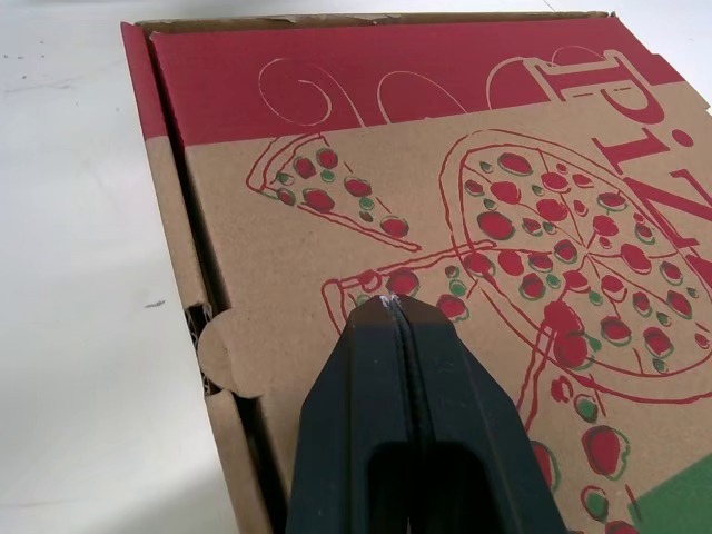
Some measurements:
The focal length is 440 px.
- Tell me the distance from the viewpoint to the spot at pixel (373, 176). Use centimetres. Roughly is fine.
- 12 centimetres or so.
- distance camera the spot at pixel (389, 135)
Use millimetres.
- About 133 millimetres.
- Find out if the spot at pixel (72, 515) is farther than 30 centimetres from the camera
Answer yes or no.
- no
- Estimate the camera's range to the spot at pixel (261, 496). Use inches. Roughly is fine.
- The camera is 3 inches from the spot at pixel (261, 496).
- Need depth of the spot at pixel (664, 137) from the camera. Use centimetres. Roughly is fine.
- Around 16 centimetres.
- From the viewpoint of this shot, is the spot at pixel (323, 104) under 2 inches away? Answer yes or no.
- no
